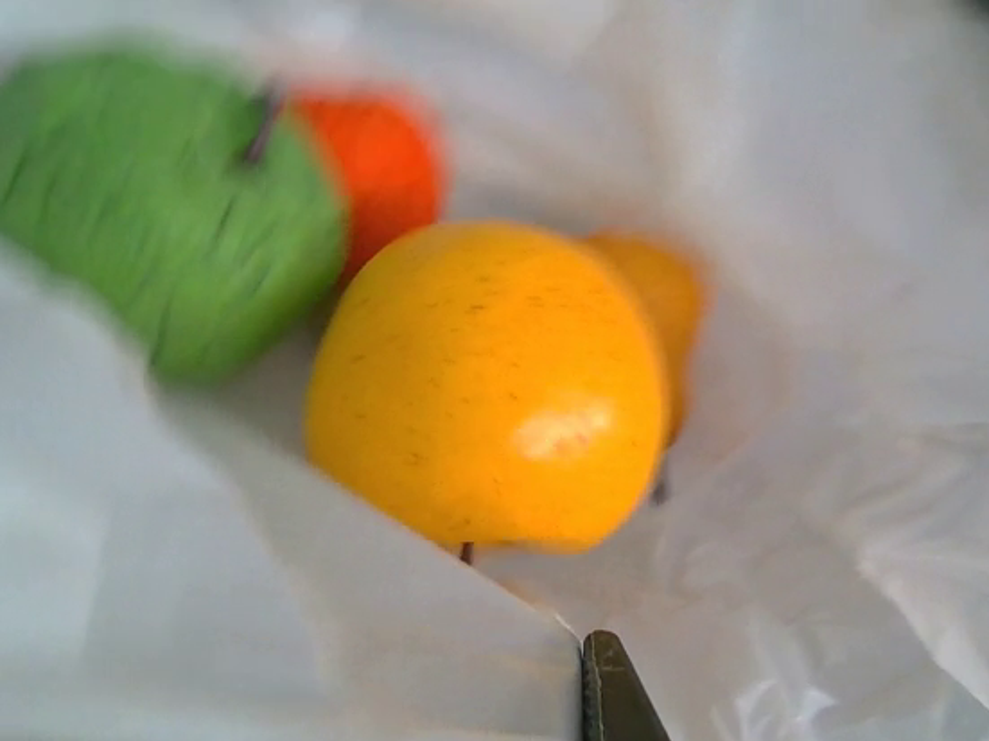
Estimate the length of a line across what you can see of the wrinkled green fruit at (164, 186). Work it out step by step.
Actual span ≈ 5.4 cm
Edge pixels: (80, 281), (250, 91)
Span in the image = √((250 − 80)² + (281 − 91)²) = 255 px
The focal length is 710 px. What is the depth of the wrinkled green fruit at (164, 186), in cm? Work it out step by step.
Distance = focal length × actual span ÷ span in the image = 710 × 5.4 ÷ 255 = 15.0 cm
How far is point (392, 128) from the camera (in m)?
0.182
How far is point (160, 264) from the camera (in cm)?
14.3
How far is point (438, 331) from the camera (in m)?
0.136
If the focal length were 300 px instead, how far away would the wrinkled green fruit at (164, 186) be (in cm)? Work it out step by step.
Distance = focal length × actual span ÷ span in the image = 300 × 5.4 ÷ 255 = 6.4 cm
